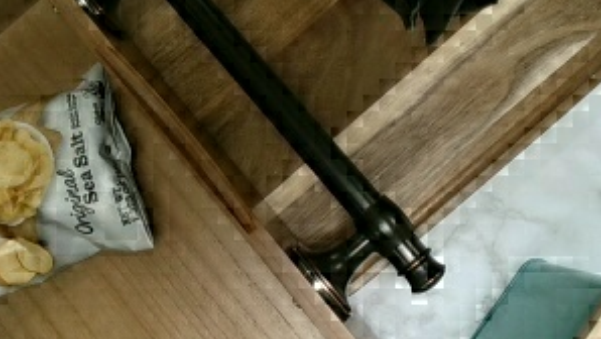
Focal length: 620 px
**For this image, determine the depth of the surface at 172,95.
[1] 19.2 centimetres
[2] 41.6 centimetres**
2

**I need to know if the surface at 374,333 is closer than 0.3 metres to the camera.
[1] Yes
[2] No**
2

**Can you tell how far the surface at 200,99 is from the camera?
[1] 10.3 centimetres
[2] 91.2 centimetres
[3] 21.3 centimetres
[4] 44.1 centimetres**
4

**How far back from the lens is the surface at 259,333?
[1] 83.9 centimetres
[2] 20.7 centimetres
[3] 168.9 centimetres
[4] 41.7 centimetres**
4

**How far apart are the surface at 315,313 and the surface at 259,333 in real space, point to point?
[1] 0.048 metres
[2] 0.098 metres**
2

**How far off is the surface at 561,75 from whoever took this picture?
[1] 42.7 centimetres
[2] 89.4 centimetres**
1

